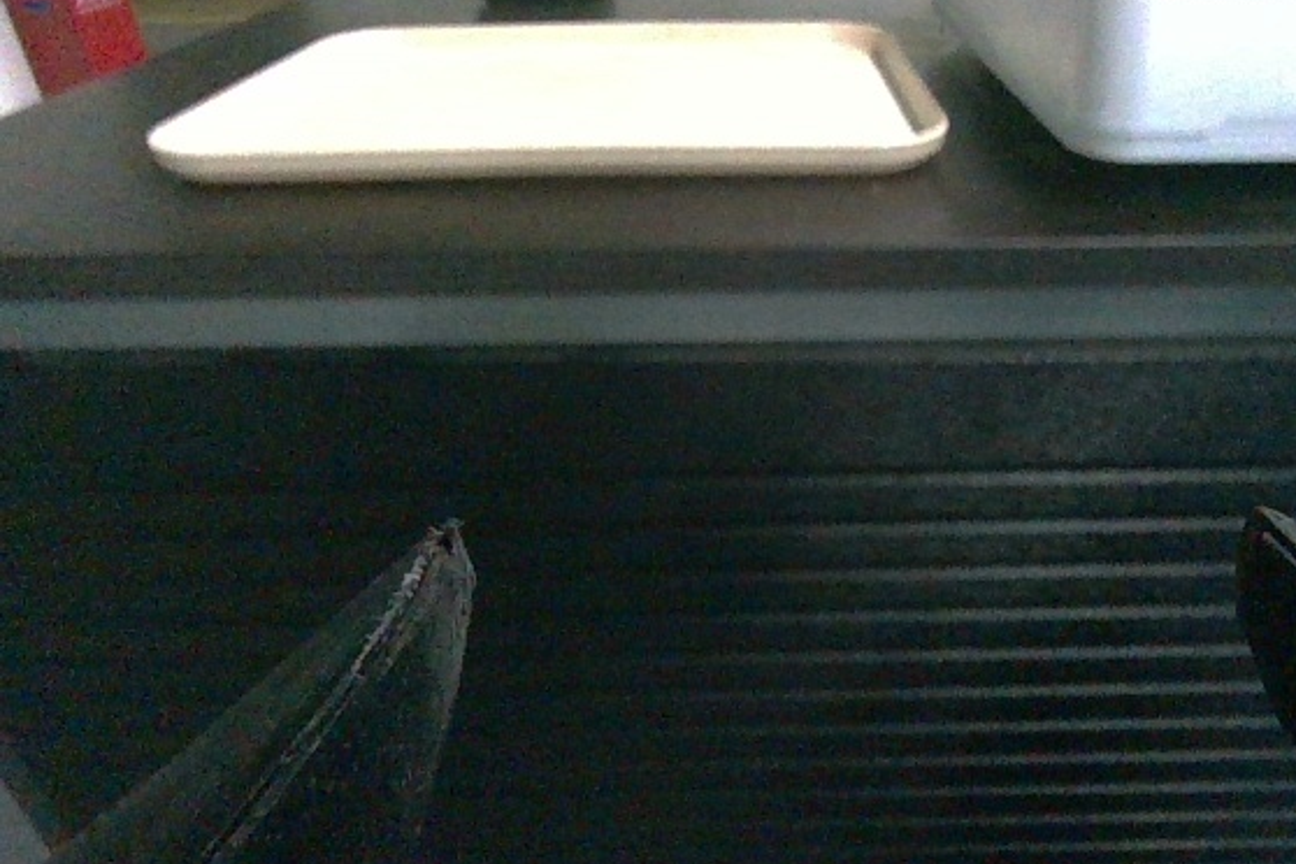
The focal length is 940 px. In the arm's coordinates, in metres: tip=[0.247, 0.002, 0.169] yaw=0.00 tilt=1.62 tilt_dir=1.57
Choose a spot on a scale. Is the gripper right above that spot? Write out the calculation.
Scale: at (1174, 15)
Spot straight below the gripper: (831, 853)
Offset right in the picture ≈ 0.115 m
Offset up in the picture ≈ 0.218 m
Picture right, in the arm's axes = (cos(yaw), sin(yaw)) = (cos(0.00), sin(0.00)) = (1.000, 0.000)
Picture up, in the arm's axes = (-sin(yaw), cos(yaw)) = (0.000, 1.000)
Move = offset right × picture right + offset up × picture up = 0.115 × (1.000, 0.000) + 0.218 × (0.000, 1.000) = (0.115, 0.218) m
New position = tip + move = (0.247, 0.002) + (0.115, 0.218) = (0.362, 0.220) m
Length of the move = √(0.115² + 0.218²) = 0.246 m
Lined up (within 0.02 m)? 0.246 ≥ 0.02, so no
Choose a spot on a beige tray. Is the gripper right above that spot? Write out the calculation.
Beige tray: at (814, 77)
Spot straight below the gripper: (831, 853)
Offset right in the picture ≈ 0.018 m
Offset up in the picture ≈ 0.403 m
Picture right, in the arm's axes = (cos(yaw), sin(yaw)) = (cos(0.00), sin(0.00)) = (1.000, 0.000)
Picture up, in the arm's axes = (-sin(yaw), cos(yaw)) = (0.000, 1.000)
Move = offset right × picture right + offset up × picture up = 0.018 × (1.000, 0.000) + 0.403 × (0.000, 1.000) = (0.018, 0.403) m
New position = tip + move = (0.247, 0.002) + (0.018, 0.403) = (0.265, 0.405) m
Length of the move = √(0.018² + 0.403²) = 0.403 m
Lined up (within 0.02 m)? 0.403 ≥ 0.02, so no
